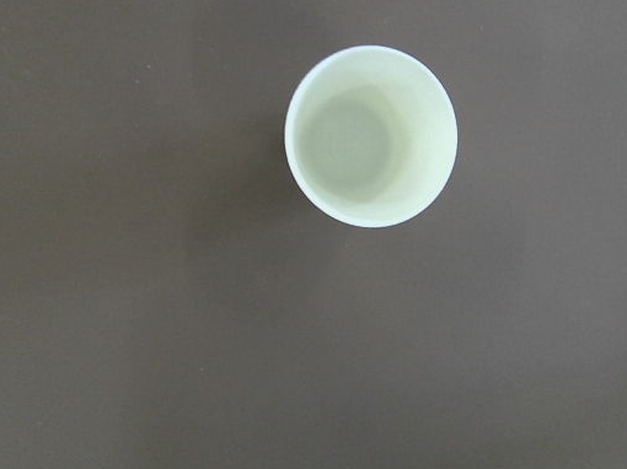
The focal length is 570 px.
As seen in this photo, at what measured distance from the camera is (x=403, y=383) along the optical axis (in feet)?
1.140

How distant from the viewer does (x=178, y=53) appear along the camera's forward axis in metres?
0.316

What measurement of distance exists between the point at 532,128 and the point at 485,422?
0.605 feet

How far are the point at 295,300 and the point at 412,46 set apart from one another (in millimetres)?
162

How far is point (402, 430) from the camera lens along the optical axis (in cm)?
35.1

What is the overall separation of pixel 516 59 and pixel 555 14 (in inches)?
1.38

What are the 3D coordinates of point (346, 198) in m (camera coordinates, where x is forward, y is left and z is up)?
(0.327, -0.019, 0.021)

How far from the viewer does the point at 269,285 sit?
0.335 metres

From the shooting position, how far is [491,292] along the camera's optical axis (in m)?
0.346

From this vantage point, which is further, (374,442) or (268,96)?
(374,442)

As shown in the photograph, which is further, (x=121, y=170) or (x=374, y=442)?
(x=374, y=442)

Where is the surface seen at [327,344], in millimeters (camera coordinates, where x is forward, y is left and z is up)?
(341, -9, -66)

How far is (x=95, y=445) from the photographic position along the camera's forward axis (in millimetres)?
337

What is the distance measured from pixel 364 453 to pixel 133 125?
236 mm

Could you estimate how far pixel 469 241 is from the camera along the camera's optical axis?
1.119 feet

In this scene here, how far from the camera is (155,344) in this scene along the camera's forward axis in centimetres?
33.3

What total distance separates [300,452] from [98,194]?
0.628 feet

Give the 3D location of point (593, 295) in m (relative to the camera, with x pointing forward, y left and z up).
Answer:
(0.351, -0.175, -0.038)

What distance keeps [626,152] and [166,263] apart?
28.3 centimetres

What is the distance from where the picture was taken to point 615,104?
33.9 centimetres

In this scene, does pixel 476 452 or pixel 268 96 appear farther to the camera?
pixel 476 452
